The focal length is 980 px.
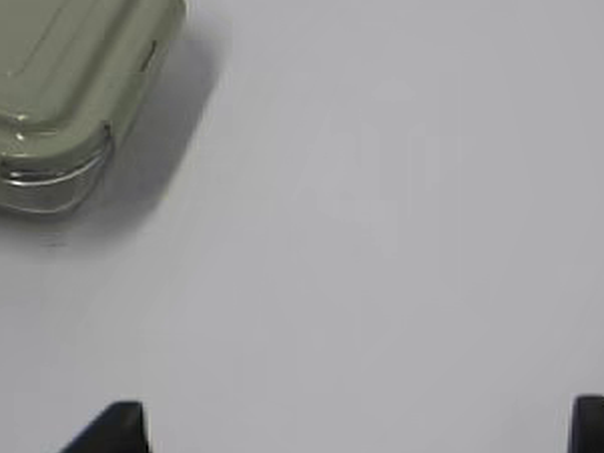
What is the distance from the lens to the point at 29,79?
1.227ft

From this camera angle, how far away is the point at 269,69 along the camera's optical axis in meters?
0.469

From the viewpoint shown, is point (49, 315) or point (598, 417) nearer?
point (598, 417)

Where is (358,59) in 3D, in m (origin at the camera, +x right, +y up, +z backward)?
(0.027, 0.081, -0.478)

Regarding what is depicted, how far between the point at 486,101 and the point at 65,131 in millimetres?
203

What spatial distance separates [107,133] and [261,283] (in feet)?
0.273

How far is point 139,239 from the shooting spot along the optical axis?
0.405 metres

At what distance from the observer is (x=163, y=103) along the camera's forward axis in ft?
1.482

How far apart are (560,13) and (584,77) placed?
0.154 feet

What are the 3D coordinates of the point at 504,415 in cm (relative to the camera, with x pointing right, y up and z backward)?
(7.7, -7.2, -36.7)

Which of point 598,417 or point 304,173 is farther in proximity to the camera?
point 304,173

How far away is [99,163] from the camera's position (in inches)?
14.91

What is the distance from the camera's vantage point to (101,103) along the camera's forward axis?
1.230ft

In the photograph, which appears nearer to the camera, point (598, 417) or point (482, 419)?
point (598, 417)

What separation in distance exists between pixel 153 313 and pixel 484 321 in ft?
0.430

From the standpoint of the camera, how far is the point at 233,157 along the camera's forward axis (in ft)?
1.430

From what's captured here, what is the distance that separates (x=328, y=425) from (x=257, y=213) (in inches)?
4.01

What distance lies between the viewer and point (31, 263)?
0.394 m

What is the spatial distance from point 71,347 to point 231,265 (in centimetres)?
7.0

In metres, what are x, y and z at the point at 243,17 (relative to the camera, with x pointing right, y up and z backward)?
(-0.028, 0.102, -0.489)

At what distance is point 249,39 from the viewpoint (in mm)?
480
